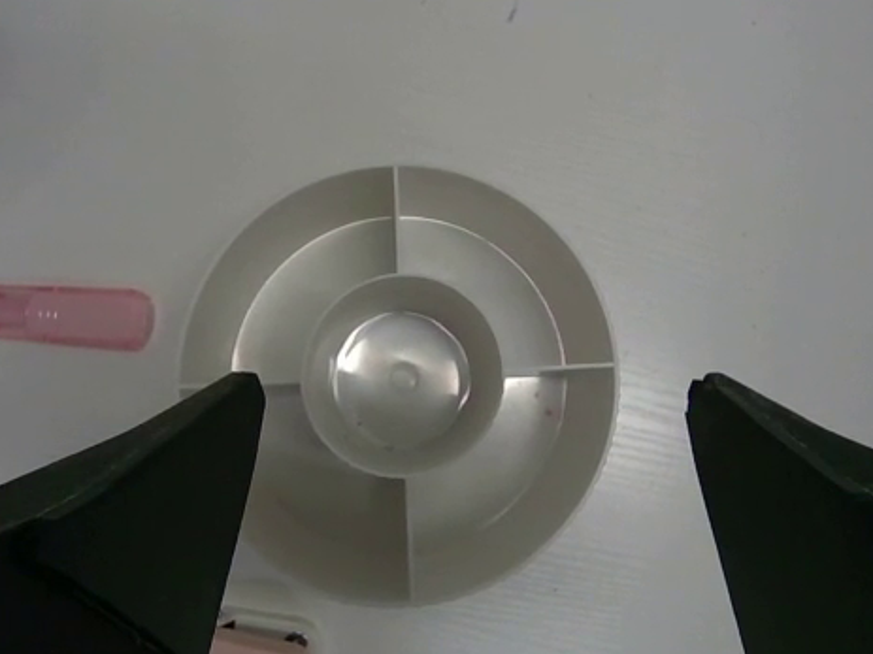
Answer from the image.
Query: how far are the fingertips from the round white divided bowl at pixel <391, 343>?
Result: 164 mm.
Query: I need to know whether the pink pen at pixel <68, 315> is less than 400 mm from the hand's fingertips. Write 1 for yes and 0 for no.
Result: 1
